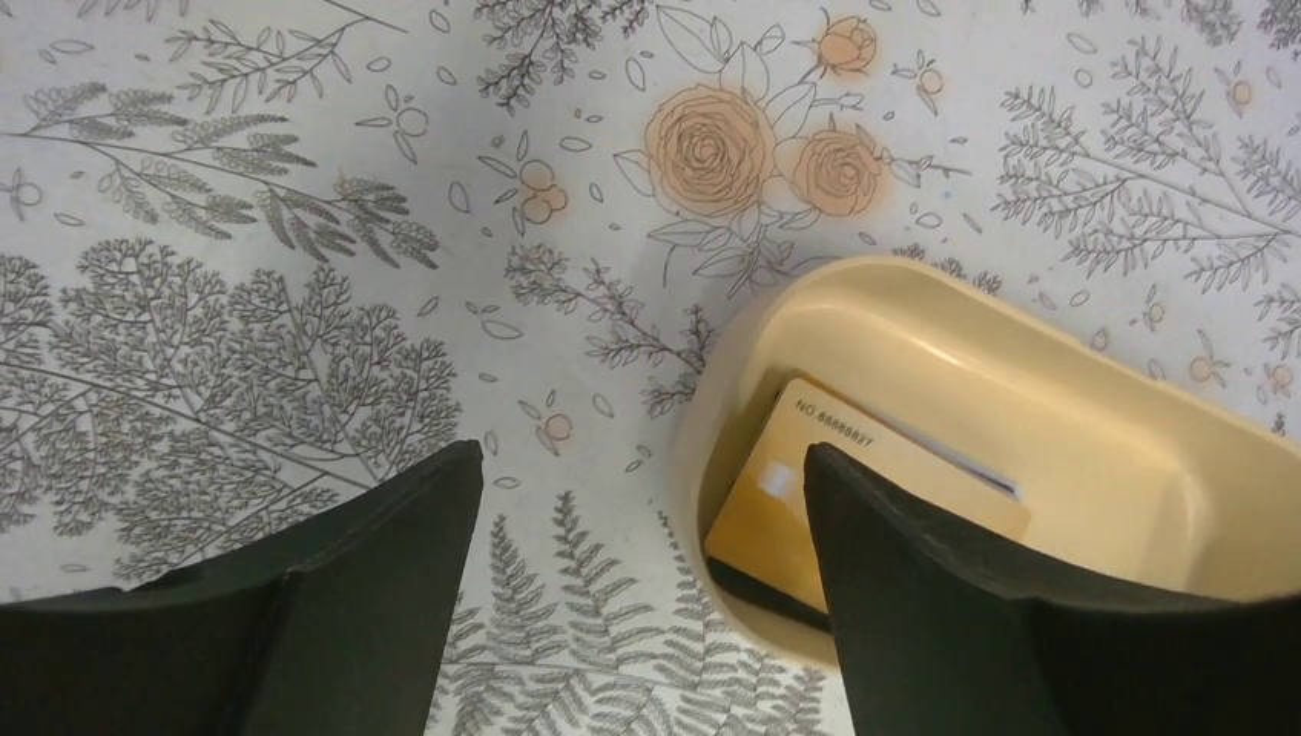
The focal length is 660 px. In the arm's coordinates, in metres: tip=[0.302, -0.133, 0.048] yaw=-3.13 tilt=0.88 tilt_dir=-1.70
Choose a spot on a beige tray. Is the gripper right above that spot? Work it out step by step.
Beige tray: pixel (1159, 483)
Going straight down, the gripper lands at: (620, 438)
Offset right in the picture: about 0.177 m
Offset up in the picture: about -0.016 m
Picture right, in the arm's axes = (cos(yaw), sin(yaw)) = (cos(-3.13), sin(-3.13)) = (-1.000, -0.012)
Picture up, in the arm's axes = (-sin(yaw), cos(yaw)) = (0.012, -1.000)
Move = offset right * picture right + offset up * picture up = 0.177 * (-1.000, -0.012) + (-0.016) * (0.012, -1.000) = (-0.177, 0.014) m
New position = tip + move = (0.302, -0.133) + (-0.177, 0.014) = (0.125, -0.119) m
Length of the move = sqrt((-0.177)^2 + 0.014^2) = 0.178 m
Lined up (within 0.02 m)? 0.178 >= 0.02, so no
